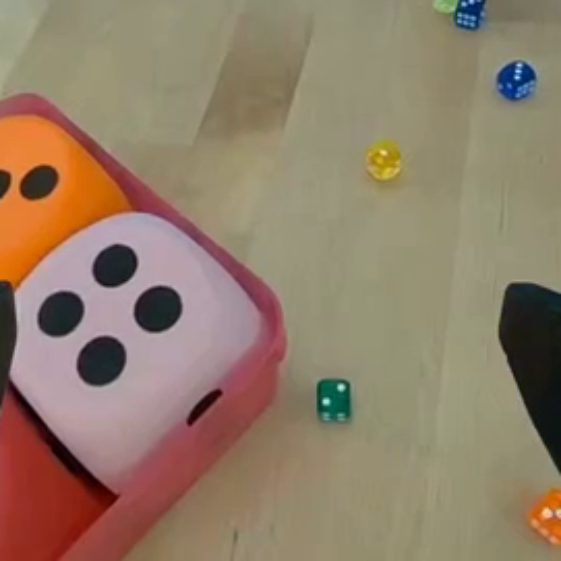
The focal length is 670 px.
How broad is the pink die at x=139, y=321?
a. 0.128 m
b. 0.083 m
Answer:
b
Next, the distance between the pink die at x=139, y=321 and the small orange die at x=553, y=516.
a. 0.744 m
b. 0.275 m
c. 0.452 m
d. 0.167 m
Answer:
d
